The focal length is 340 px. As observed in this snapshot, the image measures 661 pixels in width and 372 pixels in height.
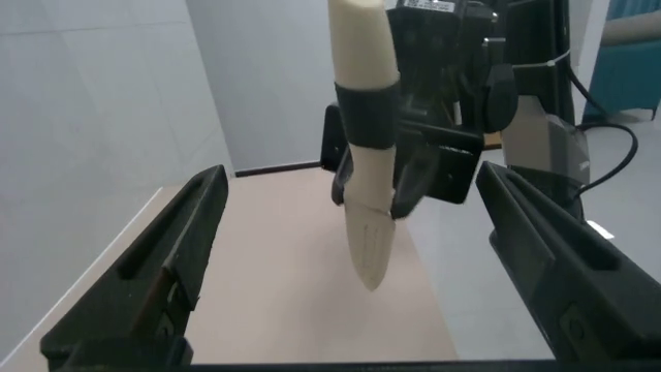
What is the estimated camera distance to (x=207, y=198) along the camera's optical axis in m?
0.10

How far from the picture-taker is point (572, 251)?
0.08 m

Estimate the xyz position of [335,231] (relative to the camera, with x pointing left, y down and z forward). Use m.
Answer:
(-0.013, 0.074, 0.608)

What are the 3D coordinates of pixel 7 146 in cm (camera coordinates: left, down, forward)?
(47.4, -6.7, 49.0)

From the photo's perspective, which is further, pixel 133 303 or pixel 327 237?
pixel 327 237

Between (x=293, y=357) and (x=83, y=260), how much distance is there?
466mm

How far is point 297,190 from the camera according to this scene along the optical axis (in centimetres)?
76.3

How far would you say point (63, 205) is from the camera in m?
0.58

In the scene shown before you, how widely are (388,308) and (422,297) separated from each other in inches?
2.06

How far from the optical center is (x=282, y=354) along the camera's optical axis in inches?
15.39

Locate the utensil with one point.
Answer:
(368, 134)

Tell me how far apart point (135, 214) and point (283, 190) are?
33.8 centimetres

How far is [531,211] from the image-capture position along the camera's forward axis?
9.4 centimetres

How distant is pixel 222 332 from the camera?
431 millimetres

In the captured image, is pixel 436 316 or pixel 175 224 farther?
pixel 436 316

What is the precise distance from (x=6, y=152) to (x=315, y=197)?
0.51m

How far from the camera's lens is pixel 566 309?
7.8cm
